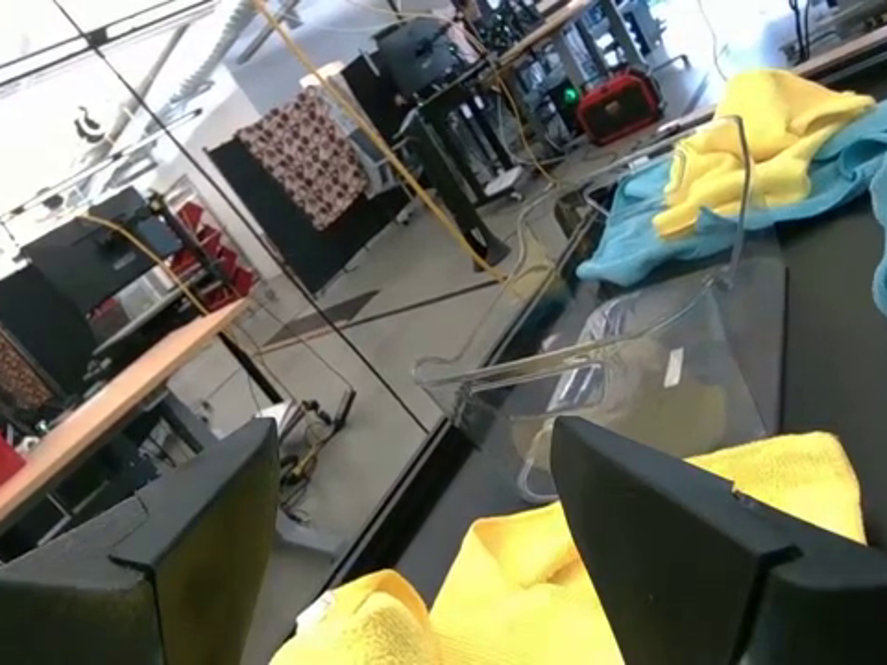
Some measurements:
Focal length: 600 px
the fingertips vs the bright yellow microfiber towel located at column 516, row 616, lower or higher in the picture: higher
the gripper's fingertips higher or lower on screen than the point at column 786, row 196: lower
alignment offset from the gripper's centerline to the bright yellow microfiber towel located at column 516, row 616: right by 49 mm / down by 142 mm
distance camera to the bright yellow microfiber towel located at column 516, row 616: 253 mm
